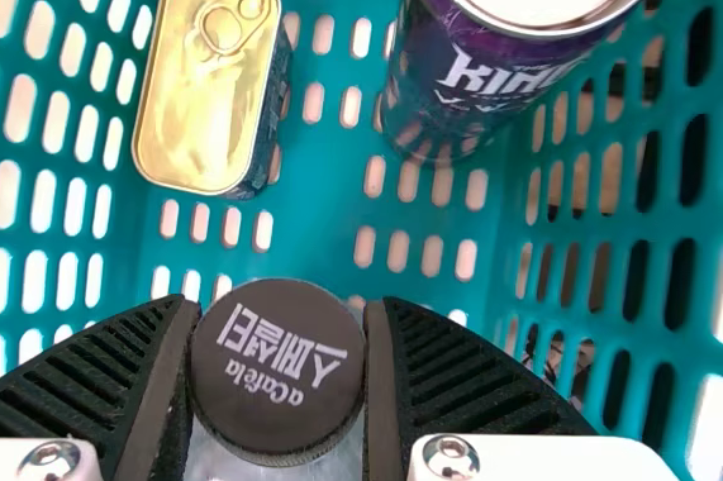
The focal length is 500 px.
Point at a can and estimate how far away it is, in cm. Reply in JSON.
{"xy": [214, 80], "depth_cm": 21.9}
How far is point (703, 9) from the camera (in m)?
0.14
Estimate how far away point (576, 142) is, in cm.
19.0
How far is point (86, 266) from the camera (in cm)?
23.4
